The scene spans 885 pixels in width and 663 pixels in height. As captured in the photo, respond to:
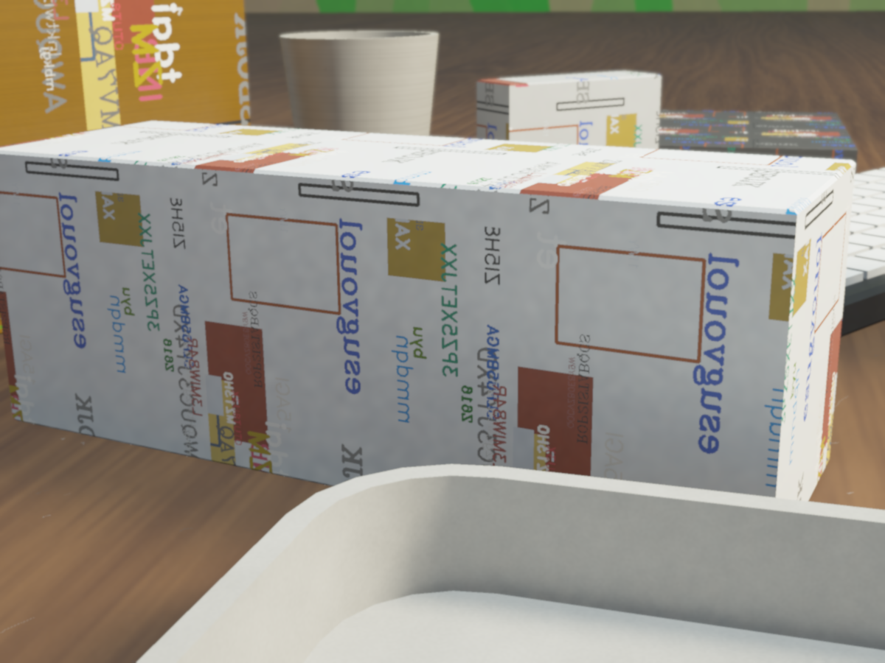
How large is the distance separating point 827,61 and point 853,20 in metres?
1.380

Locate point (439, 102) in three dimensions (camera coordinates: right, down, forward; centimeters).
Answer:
(-0.3, -22.2, 115.6)

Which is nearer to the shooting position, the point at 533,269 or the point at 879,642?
the point at 879,642

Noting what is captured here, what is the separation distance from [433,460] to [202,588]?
0.199 feet

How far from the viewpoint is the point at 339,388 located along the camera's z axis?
0.920ft

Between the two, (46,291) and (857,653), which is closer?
(857,653)

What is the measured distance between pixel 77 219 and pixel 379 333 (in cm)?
9.0

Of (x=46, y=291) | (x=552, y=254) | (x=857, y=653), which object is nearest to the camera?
(x=857, y=653)

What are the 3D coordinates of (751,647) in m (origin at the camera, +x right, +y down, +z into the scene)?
(0.055, 0.057, 0.214)

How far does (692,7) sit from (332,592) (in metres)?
3.698

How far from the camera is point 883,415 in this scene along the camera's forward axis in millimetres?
332

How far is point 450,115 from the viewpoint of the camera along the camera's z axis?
104.7 centimetres

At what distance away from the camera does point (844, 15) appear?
3.175 meters

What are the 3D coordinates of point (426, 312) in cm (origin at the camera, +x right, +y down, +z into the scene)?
(-0.4, -0.4, 26.4)

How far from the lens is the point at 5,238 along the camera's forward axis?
318 millimetres

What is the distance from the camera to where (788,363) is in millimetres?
232

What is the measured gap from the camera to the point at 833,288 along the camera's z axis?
0.272 meters

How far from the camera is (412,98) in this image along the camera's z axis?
1.630ft

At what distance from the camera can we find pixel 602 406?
251mm

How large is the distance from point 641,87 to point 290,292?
1.100 ft

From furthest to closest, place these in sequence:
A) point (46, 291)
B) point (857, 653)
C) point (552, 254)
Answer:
point (46, 291), point (552, 254), point (857, 653)

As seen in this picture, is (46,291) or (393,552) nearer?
(393,552)

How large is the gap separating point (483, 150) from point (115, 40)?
0.196 metres
